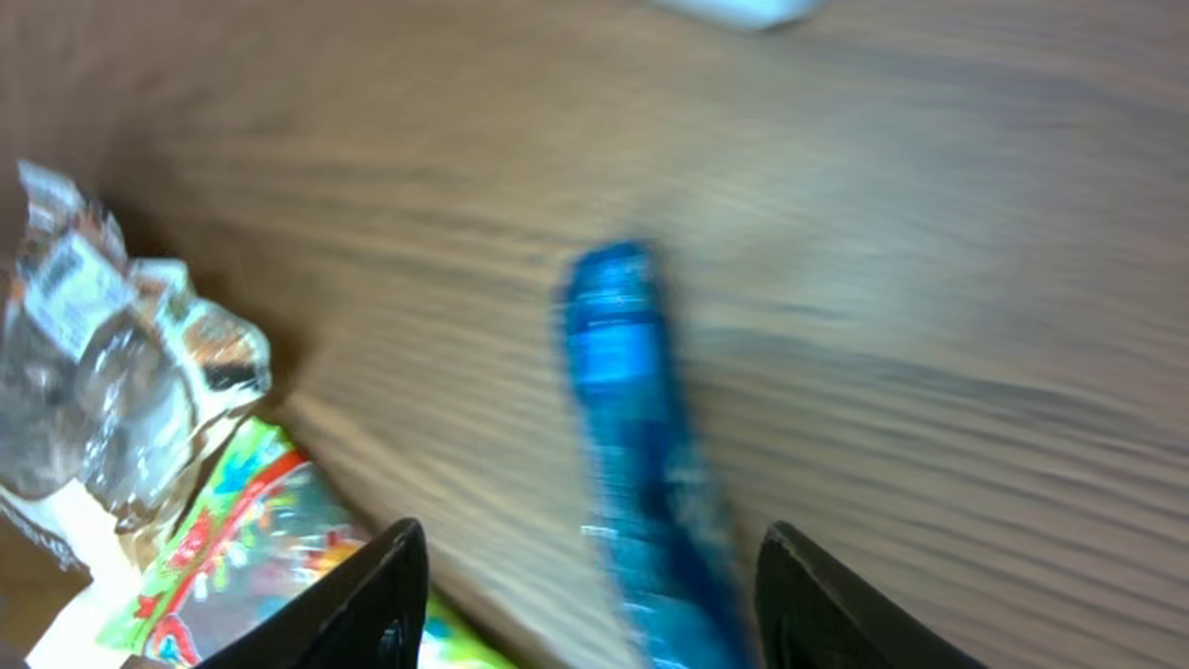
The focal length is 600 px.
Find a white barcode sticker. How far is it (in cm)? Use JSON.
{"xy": [80, 290], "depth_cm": 26.9}
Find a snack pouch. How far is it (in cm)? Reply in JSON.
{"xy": [266, 536], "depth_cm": 25.7}
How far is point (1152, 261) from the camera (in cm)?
19.6
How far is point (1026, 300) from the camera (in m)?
0.21
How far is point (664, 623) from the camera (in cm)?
19.6
